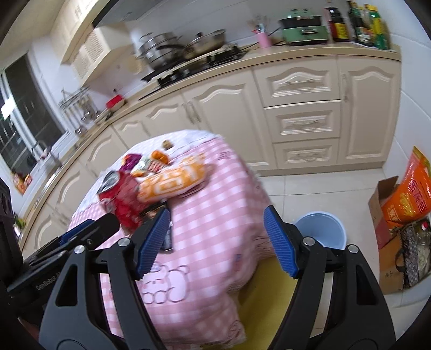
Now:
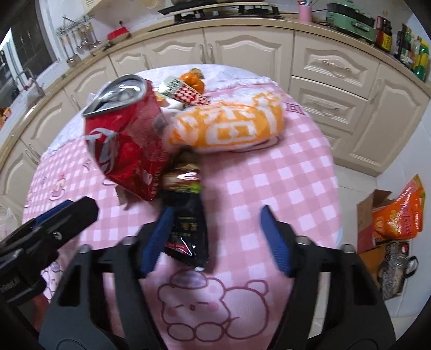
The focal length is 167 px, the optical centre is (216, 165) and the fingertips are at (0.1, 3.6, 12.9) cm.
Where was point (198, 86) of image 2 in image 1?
[163, 158]
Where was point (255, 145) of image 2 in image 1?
[189, 190]
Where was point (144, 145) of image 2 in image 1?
[130, 202]
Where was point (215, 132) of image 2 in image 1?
[158, 187]
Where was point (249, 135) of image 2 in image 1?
[178, 185]
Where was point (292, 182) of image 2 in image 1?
[209, 209]
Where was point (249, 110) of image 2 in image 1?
[178, 171]
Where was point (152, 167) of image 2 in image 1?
[137, 213]
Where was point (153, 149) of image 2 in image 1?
[136, 203]
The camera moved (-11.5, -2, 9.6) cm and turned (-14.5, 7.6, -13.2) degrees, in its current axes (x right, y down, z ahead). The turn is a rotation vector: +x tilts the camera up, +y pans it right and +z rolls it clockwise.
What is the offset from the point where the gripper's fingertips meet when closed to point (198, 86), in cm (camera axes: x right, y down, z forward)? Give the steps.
Match in image 1: (163, 158)
Lens distortion: small
Corrected for the turn = (163, 158) rotated by (14.5, -7.6, 13.2) degrees = (142, 97)
Disparity in x = 142 - 198 = -56 px
Pixels from centre = 142 - 216 = -74 px
Depth = (focal length · move right - pixels from centre · move ahead) / disparity = (167 · (-11.5) - (-74) · 9.6) / (-56) = (-1920.5 - (-710.4)) / (-56) = -1210.1 / (-56) = 21.6 cm
Right of the camera ≈ -2.5 cm
Down from the camera ≈ -11.2 cm
Offset = (right, down, depth) - fingertips = (-2.5, -11.2, 21.6) - (0.1, 3.6, 12.9) = (-2.6, -14.8, 8.7) cm
Is that point where the fingertips would close? no
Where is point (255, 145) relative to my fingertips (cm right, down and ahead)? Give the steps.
Match in image 1: (189, 190)
Lens distortion: small
Corrected for the turn = (189, 190) rotated by (14.5, -7.6, 13.2) degrees = (165, 138)
Disparity in x = 165 - 255 = -90 px
Pixels from centre = 165 - 216 = -51 px
Depth = (focal length · move right - pixels from centre · move ahead) / disparity = (167 · (-11.5) - (-51) · 9.6) / (-90) = (-1920.5 - (-489.6)) / (-90) = -1430.9 / (-90) = 15.9 cm
Right of the camera = (x - centre x) · depth / focal length = (255 - 216) · 15.9 / 167 = 3.7 cm
Down from the camera = (y - centre y) · depth / focal length = (145 - 165) · 15.9 / 167 = -1.9 cm
Offset = (right, down, depth) - fingertips = (3.7, -1.9, 15.9) - (0.1, 3.6, 12.9) = (3.6, -5.5, 3.0) cm
Is that point where the fingertips would close? no
